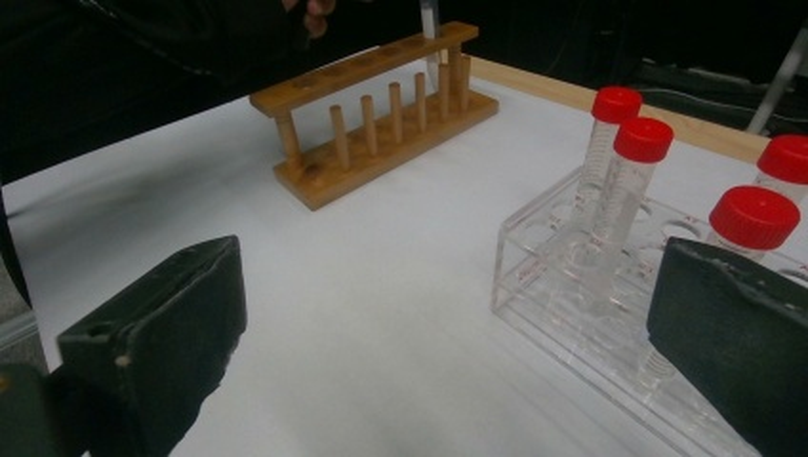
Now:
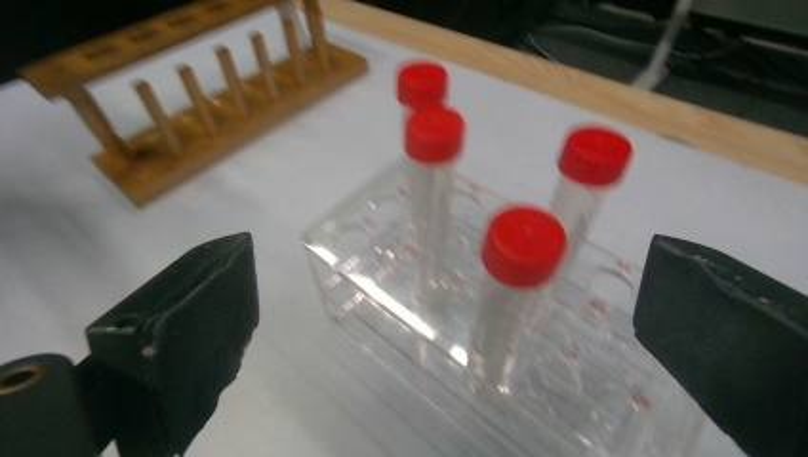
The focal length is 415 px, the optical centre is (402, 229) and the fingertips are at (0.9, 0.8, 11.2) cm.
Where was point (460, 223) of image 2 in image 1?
[633, 231]
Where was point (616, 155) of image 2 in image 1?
out of view
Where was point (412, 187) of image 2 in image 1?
[605, 188]
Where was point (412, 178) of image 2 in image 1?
[615, 176]
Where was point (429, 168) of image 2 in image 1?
[637, 168]
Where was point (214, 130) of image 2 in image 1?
[375, 151]
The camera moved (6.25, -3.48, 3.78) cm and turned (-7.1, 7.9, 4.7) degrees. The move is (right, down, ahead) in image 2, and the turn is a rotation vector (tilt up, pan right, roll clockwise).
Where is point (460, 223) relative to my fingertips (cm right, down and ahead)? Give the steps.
Same point in image 1: (633, 231)
Lens distortion: small
Without the rotation = (633, 231) rotated by (7.1, -7.9, -4.7) degrees = (562, 165)
Disparity in x = 562 − 460 = 102 px
Pixels from centre = 562 − 402 = 160 px
Depth = (focal length × move right − pixels from centre × move ahead) / disparity = (415 × 6.25 − 160 × 3.78) / 102 = (2593.75 − 604.8) / 102 = 1988.95 / 102 = 19.5 cm
Right of the camera = (x − centre x) × depth / focal length = (460 − 402) × 19.5 / 415 = 2.7 cm
Down from the camera = (y − centre y) × depth / focal length = (223 − 229) × 19.5 / 415 = -0.3 cm
From the fingertips = (right, down, depth) − fingertips = (2.7, -0.3, 19.5) − (0.9, 0.8, 11.2) = (1.8, -1.1, 8.3) cm
Between the fingers? no
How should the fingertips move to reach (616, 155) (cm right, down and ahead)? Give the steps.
Same point in image 1: out of view, so can't triangulate
Depth ≈ 12.5 cm
Right of the camera = (x − centre x) × depth / focal length = (616 − 402) × 12.5 / 415 = 6.4 cm
Down from the camera = (y − centre y) × depth / focal length = (155 − 229) × 12.5 / 415 = -2.2 cm
From the fingertips = (right, down, depth) − fingertips = (6.4, -2.2, 12.5) − (0.9, 0.8, 11.2) = (5.5, -3.0, 1.3) cm
Between the fingers? no
